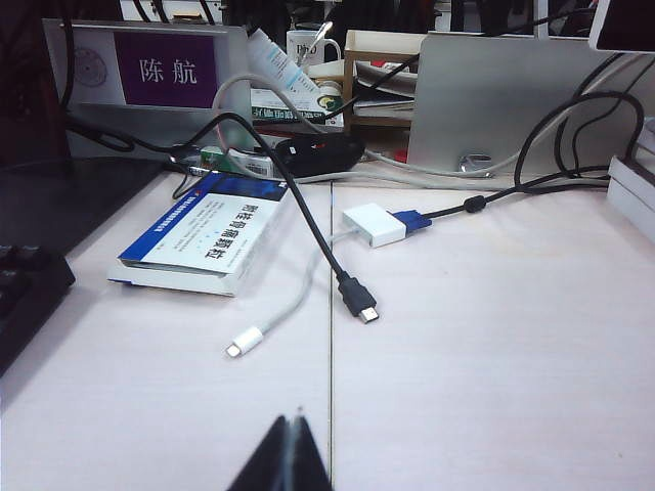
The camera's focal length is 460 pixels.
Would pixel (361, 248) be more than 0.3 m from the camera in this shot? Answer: Yes
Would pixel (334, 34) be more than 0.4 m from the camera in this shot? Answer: Yes
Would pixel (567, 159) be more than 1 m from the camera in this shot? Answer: No
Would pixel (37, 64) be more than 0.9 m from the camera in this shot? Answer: No
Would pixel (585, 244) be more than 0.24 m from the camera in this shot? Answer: Yes
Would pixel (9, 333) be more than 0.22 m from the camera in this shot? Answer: Yes
